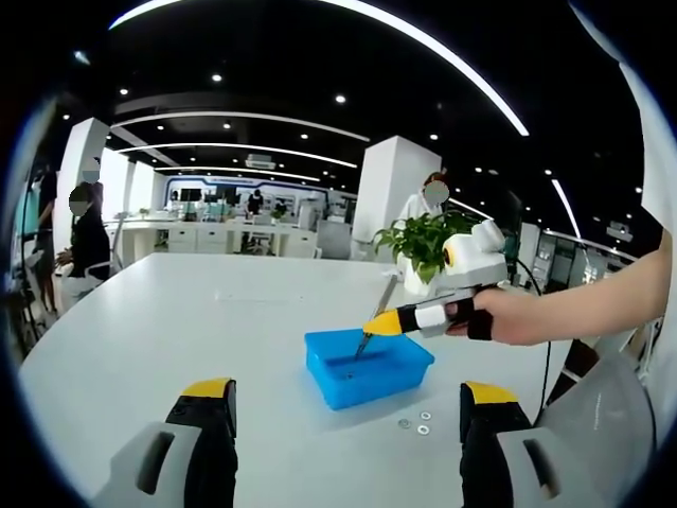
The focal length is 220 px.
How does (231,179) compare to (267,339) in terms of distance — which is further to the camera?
(231,179)

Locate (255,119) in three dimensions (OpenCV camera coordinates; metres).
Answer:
(-1.459, -2.385, 3.217)

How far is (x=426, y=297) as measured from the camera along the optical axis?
2.572 feet

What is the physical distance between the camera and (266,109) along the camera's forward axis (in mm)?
2886

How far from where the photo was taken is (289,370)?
0.988 feet

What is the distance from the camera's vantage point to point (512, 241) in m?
1.511

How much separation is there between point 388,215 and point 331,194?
228.4 centimetres

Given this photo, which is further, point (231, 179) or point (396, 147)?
point (231, 179)

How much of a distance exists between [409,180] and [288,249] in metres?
2.007

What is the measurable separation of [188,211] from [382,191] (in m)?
4.118

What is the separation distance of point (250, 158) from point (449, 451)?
568.6 centimetres

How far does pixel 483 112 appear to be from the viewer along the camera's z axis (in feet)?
6.157

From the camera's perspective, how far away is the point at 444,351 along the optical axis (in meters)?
0.403

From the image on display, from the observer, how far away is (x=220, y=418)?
58 mm

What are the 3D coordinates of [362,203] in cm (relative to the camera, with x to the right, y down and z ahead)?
(40.0, -85.3, 365.7)

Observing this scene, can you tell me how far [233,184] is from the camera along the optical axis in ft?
15.736

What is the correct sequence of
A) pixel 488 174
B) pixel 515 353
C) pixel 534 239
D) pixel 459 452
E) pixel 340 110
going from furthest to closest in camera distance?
pixel 534 239
pixel 488 174
pixel 340 110
pixel 515 353
pixel 459 452

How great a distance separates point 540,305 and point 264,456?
0.327 meters

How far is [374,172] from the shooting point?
3.424 m

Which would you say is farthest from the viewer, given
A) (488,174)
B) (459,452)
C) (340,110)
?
(488,174)

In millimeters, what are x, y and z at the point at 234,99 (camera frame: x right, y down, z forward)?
(-1563, -2346, 2483)

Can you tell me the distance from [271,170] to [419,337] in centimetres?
523.2

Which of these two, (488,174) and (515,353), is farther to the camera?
(488,174)
